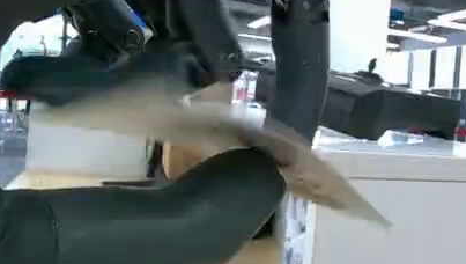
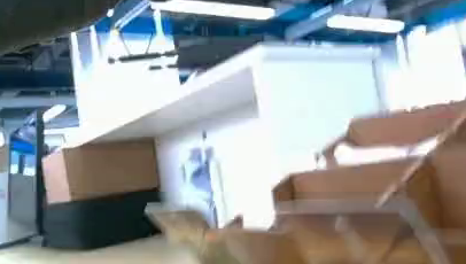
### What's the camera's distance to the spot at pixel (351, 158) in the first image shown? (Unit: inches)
10.7

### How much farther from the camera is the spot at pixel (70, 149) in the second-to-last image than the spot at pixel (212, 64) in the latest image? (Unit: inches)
32.4

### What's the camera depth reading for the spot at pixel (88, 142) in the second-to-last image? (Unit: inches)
58.8

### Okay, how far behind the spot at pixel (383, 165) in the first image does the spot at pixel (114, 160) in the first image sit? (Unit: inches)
48.0

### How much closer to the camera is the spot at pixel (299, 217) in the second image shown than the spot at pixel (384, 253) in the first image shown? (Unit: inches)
5.0

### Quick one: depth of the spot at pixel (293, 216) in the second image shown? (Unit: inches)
6.2

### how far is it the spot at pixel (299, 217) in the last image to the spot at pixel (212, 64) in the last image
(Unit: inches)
20.8

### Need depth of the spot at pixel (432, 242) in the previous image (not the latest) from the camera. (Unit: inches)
11.3

